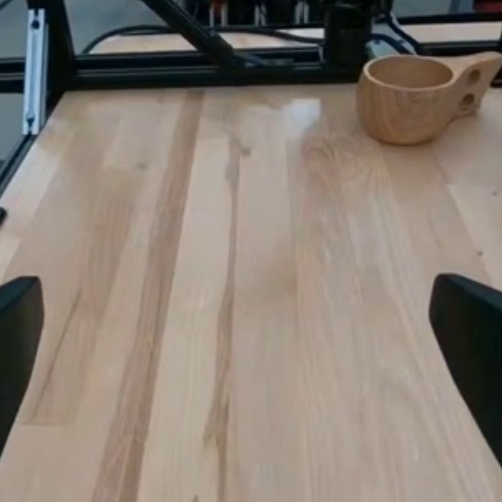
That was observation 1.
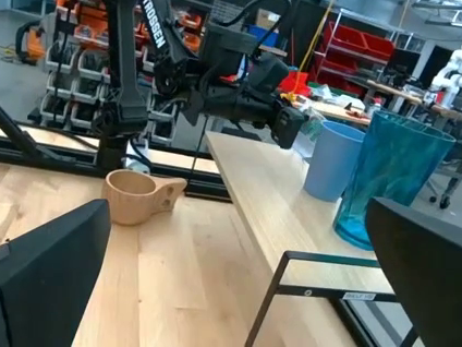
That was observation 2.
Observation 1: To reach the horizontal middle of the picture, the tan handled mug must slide left.
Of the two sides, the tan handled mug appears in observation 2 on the left.
